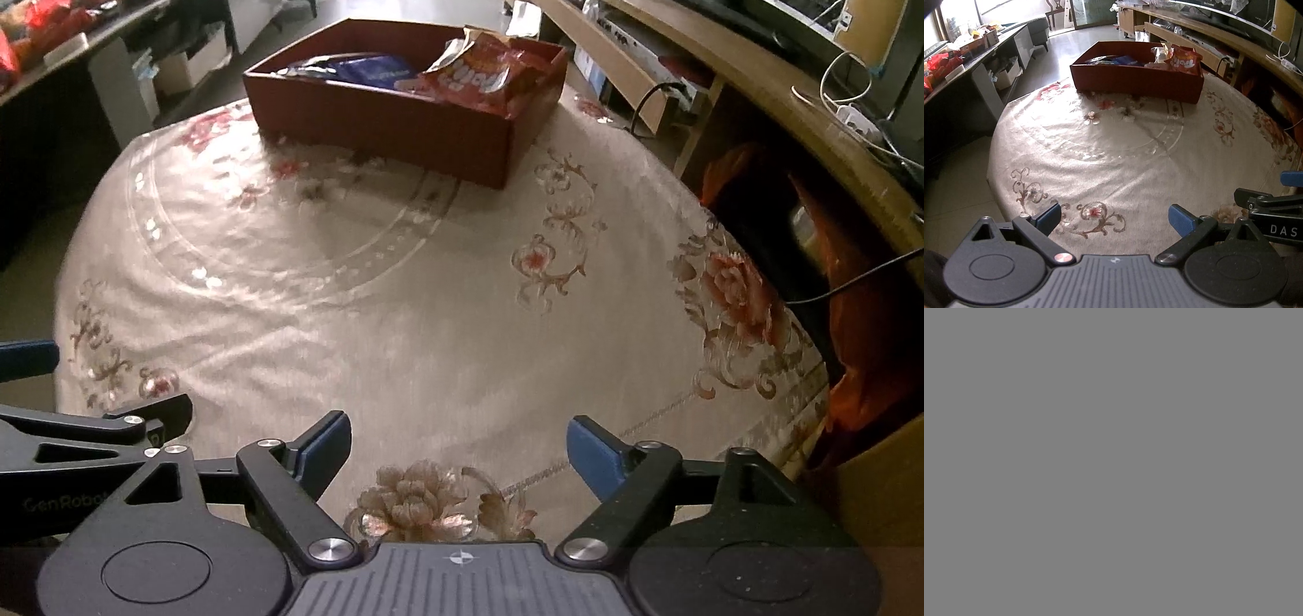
Need the farther of the point at (1157,252) and the point at (1245,184) from the camera.
Answer:
the point at (1245,184)
What's the camera's distance to the point at (1111,288)? Measure in mm.
Answer:
45 mm
What depth would a depth sensor at the camera report for the red box at (1137,78)? Measure in mm.
Answer:
311 mm
